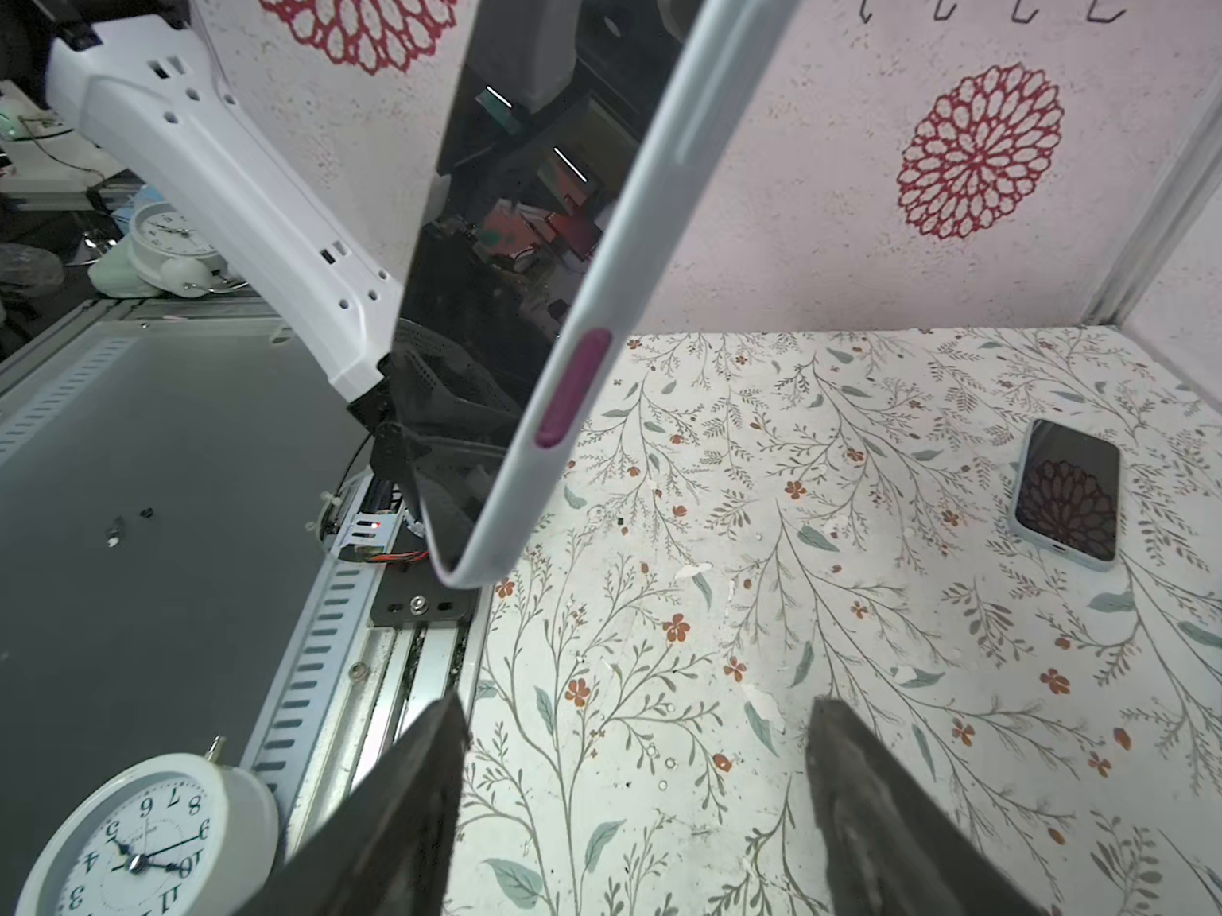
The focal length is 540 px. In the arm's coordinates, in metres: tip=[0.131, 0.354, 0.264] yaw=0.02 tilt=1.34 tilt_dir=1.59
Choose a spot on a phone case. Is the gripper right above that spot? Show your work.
Phone case: at (637, 251)
Spot straight below the gripper: below the picture
Error right in the picture ≈ 0.000 m
Error up in the picture ≈ 0.022 m
Picture right, in the arm's axes = (cos(yaw), sin(yaw)) = (cos(0.02), sin(0.02)) = (1.000, 0.020)
Picture up, in the arm's axes = (-sin(yaw), cos(yaw)) = (-0.020, 1.000)
Move = error right · picture right + error up · picture up = 0.000 · (1.000, 0.020) + 0.022 · (-0.020, 1.000) = (0.000, 0.022) m
New position = tip + move = (0.131, 0.354) + (0.000, 0.022) = (0.131, 0.376) m
Distance to move = √(0.000² + 0.022²) = 0.022 m
Lined up (within 0.02 m)? 0.022 ≥ 0.02, so no
